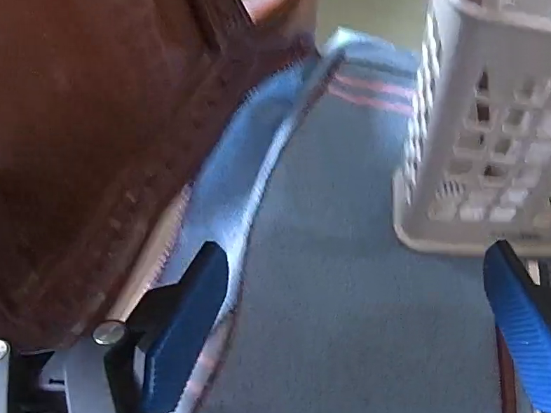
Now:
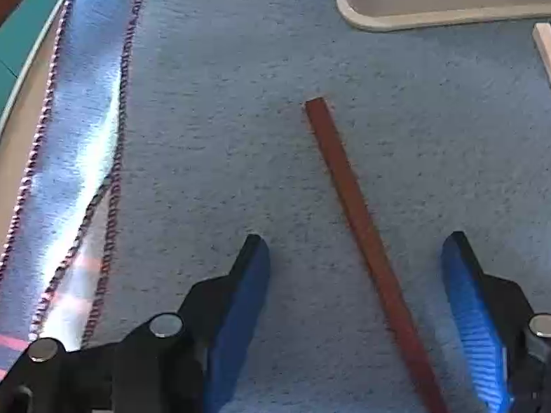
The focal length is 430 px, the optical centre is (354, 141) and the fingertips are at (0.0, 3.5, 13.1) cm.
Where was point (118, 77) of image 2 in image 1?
[240, 242]
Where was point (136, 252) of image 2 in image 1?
[241, 362]
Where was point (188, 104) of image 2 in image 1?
[287, 274]
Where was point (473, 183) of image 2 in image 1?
[457, 360]
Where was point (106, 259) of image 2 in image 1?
[219, 361]
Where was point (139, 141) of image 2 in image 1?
[254, 291]
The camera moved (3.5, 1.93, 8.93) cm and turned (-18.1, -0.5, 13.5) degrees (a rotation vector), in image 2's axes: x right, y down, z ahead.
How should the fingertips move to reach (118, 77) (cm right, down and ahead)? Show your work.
In image 1: (240, 242)
Lens distortion: too large to triangulate
Depth by eye ≈ 14.5 cm
Right of the camera ≈ -9.0 cm
Down from the camera ≈ -2.4 cm
Offset = (right, down, depth) - fingertips = (-9.0, -2.4, 14.5) - (0.0, 3.5, 13.1) = (-9.0, -5.9, 1.4) cm
Would closing now pinch that exact spot? no
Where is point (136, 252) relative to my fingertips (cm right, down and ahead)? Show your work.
In image 1: (241, 362)
Lens distortion: too large to triangulate
Depth by eye ≈ 12.3 cm
Right of the camera ≈ -7.0 cm
Down from the camera ≈ 3.6 cm
Offset = (right, down, depth) - fingertips = (-7.0, 3.6, 12.3) - (0.0, 3.5, 13.1) = (-7.0, 0.1, -0.8) cm
Would closing now pinch that exact spot? no
